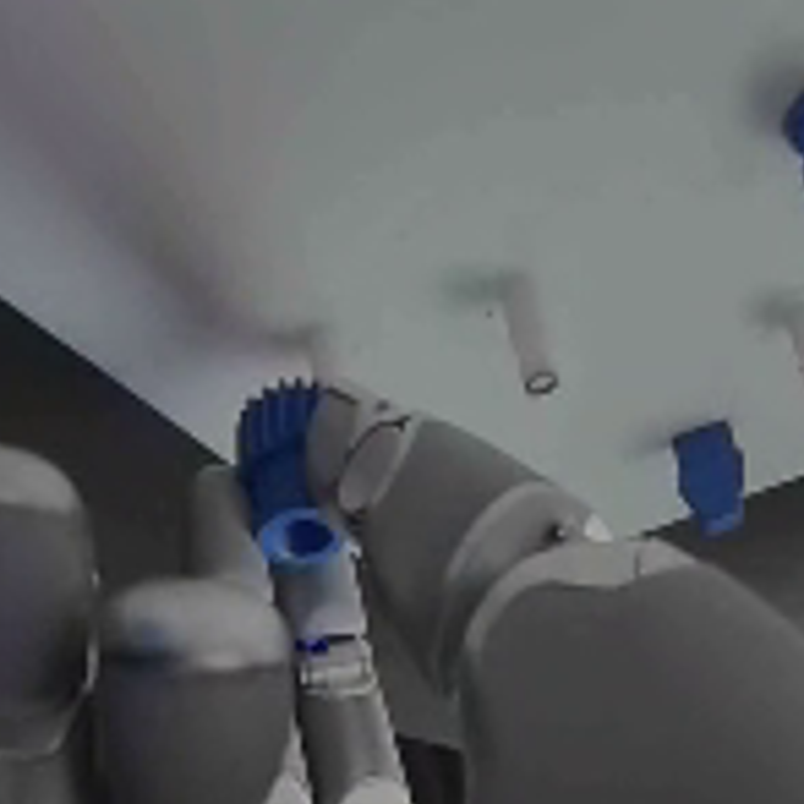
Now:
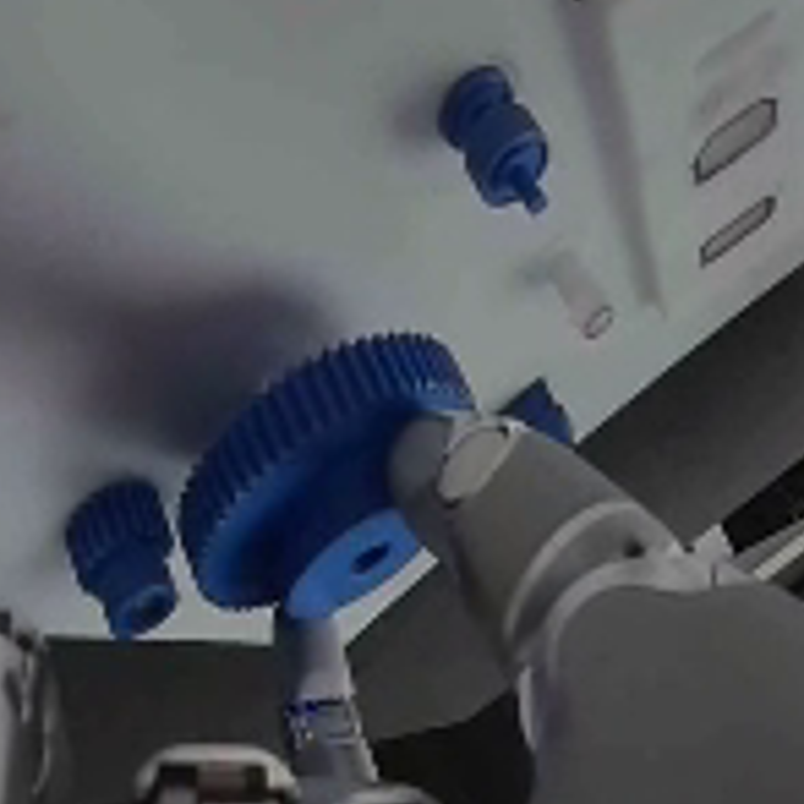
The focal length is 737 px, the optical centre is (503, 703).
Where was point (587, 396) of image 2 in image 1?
[765, 456]
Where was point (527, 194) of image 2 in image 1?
out of view
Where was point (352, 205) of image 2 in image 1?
[686, 146]
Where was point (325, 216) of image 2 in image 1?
[662, 141]
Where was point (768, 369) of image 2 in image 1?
out of view
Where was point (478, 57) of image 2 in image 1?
out of view
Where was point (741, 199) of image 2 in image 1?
out of view
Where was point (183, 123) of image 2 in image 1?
out of view
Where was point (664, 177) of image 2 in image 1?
out of view
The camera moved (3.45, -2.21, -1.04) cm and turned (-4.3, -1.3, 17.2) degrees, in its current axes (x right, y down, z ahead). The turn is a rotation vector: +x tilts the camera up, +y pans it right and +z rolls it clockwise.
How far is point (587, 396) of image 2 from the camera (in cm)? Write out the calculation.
In image 1: (765, 456)
Lens distortion: too large to triangulate
Depth ≈ 23.8 cm
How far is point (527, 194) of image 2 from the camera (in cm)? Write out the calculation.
In image 1: out of view, so can't triangulate
Depth ≈ 10.8 cm
